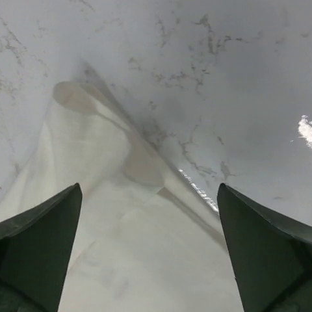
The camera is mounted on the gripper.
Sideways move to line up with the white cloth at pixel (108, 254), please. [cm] Left by 3.9cm
